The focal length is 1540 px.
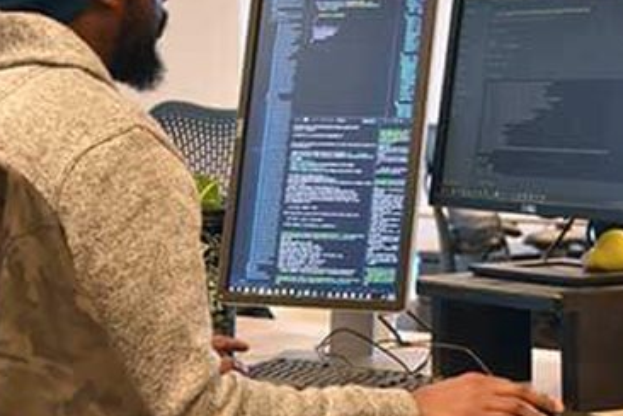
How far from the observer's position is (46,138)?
1.49 meters

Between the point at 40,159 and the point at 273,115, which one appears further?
the point at 273,115

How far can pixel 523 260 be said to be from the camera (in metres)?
2.14

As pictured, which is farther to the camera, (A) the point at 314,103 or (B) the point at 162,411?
(A) the point at 314,103

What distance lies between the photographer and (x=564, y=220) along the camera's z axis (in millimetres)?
1940

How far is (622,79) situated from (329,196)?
16.0 inches

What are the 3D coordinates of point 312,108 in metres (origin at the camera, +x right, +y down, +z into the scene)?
(0.00, -0.13, 2.04)

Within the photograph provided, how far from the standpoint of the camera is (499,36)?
6.59 feet

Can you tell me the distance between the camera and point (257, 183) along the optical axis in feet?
6.74

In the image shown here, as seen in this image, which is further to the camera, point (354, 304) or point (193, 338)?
point (354, 304)

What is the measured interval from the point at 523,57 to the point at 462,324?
13.9 inches

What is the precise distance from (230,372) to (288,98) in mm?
560

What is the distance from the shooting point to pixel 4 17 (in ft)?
5.35

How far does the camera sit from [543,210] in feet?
6.29

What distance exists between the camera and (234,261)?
2.05m

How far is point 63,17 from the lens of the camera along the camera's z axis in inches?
66.9

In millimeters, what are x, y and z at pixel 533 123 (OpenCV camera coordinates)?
(282, -107, 1953)

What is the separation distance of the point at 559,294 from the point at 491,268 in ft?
0.72

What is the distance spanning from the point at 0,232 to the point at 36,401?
15cm

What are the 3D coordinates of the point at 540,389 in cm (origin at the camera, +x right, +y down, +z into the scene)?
(30, 23, 199)

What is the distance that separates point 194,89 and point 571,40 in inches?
129
